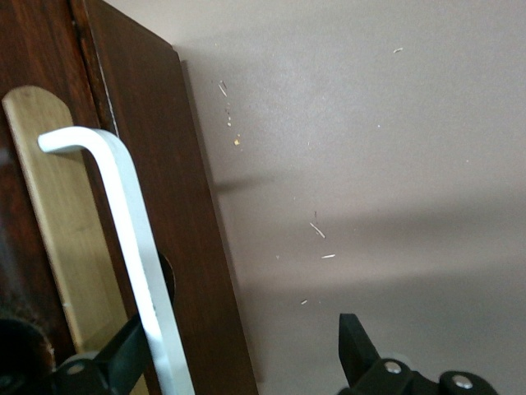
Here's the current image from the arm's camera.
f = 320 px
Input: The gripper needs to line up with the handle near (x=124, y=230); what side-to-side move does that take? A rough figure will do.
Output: 5 cm left
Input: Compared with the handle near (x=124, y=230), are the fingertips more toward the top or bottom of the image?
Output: bottom
